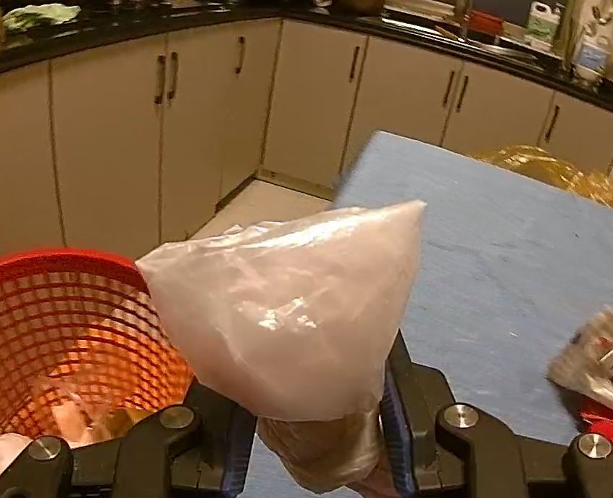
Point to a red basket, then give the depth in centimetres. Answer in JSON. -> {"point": [33, 351], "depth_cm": 30}
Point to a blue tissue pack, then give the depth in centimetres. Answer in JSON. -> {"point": null, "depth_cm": null}
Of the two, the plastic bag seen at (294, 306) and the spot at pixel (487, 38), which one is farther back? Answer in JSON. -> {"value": "spot at pixel (487, 38)"}
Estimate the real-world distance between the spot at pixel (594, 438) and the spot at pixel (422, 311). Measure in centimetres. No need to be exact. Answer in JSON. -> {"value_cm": 25}
